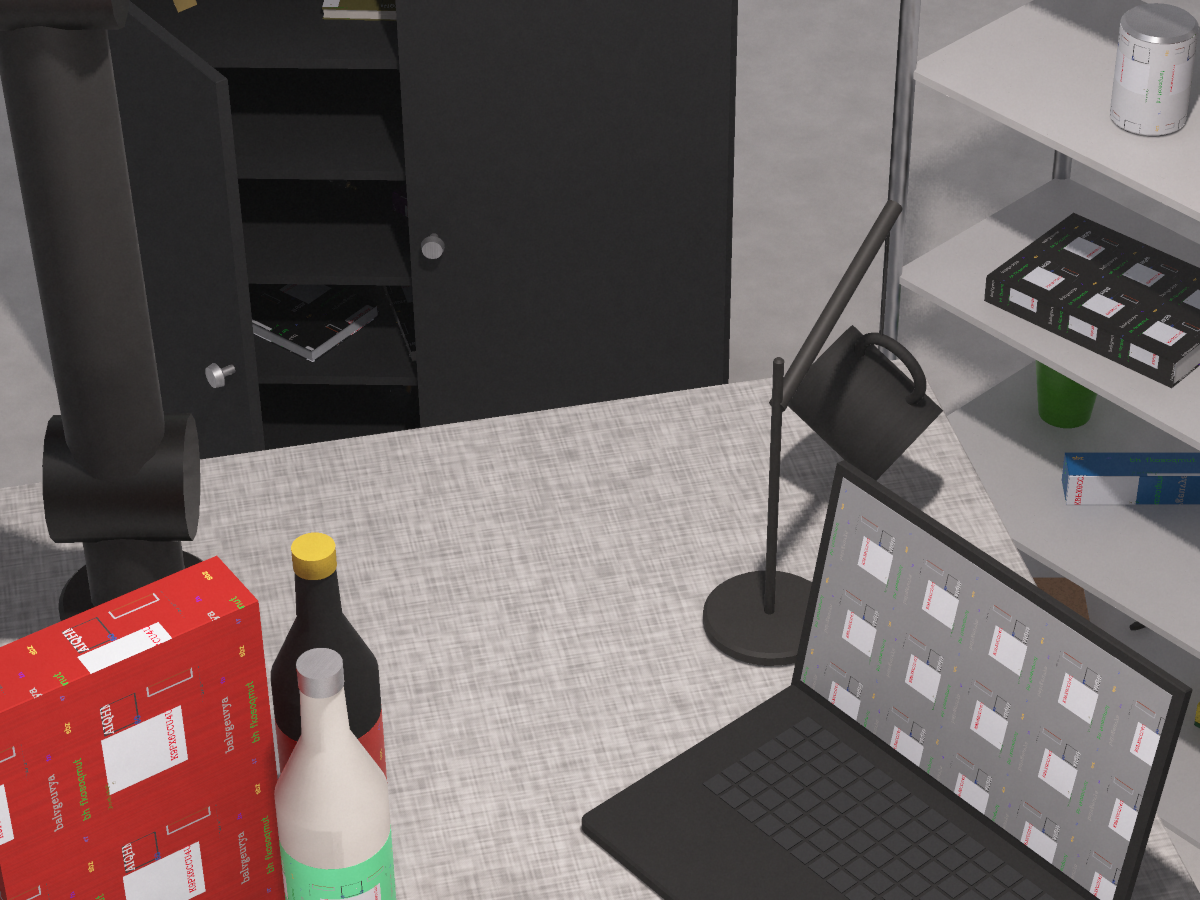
the bottle at (332,798) vs the surface at (903,479) closest - The bottle at (332,798).
the surface at (103,651) camera depth - 1.9 metres.
the surface at (1107,479) range from camera - 3.1 metres.
the laptop at (916,740) depth - 2.2 metres.
the mug at (865,401) camera depth - 2.3 metres.
the surface at (189,839) distance from lens - 2.0 metres.
